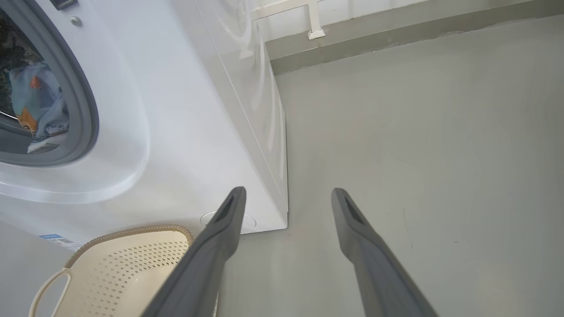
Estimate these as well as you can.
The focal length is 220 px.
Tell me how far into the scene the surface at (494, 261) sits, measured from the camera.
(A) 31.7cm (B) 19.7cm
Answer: A
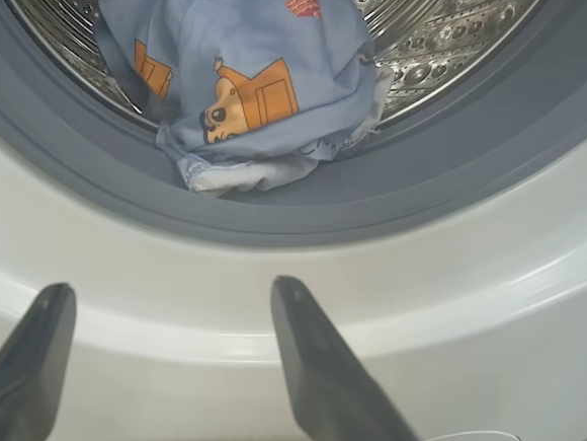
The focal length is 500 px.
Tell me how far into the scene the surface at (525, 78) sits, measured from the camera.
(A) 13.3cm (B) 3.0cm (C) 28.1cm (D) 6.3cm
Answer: C
